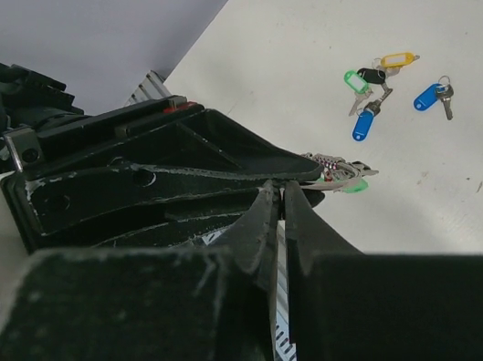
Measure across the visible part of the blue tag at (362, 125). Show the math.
Physical span: about 4.9 cm
Edges: (356, 141), (368, 111)
Span in pixels = sqrt((368 - 356)^2 + (141 - 111)^2) = 32 px
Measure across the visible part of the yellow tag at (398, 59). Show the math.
Physical span: about 5.6 cm
Edges: (380, 62), (418, 57)
Span in pixels = sqrt((418 - 380)^2 + (62 - 57)^2) = 38 px
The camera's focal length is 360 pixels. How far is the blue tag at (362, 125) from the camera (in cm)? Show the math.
Distance = focal length * physical span / span in pixels = 360 * 4.9 / 32 = 55.1 cm
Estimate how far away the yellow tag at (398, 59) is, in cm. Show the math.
Distance = focal length * physical span / span in pixels = 360 * 5.6 / 38 = 53.1 cm
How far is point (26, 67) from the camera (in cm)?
65.9
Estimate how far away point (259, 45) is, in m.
0.689
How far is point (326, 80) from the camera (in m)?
0.596
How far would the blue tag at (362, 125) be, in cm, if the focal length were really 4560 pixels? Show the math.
Distance = focal length * physical span / span in pixels = 4560 * 4.9 / 32 = 698.2 cm
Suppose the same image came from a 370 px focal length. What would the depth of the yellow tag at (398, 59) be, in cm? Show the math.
Distance = focal length * physical span / span in pixels = 370 * 5.6 / 38 = 54.5 cm
